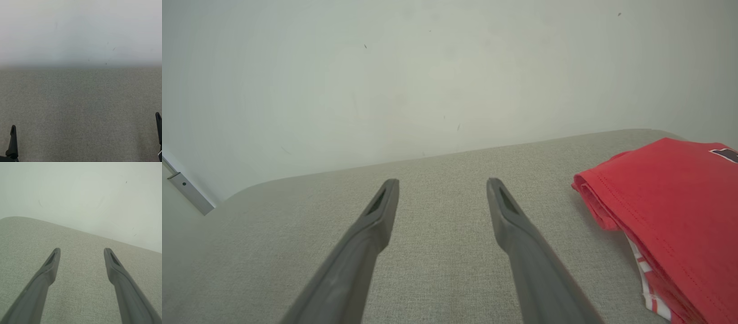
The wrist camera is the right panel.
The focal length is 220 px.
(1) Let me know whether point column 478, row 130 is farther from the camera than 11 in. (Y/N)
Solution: Y.
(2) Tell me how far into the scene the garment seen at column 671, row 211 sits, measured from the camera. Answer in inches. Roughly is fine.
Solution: 7
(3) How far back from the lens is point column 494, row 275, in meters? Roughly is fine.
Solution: 0.22
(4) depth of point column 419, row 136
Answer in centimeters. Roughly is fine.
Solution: 63
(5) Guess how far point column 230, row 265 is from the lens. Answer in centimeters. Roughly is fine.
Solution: 31
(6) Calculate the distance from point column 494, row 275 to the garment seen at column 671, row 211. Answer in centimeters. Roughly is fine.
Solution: 17
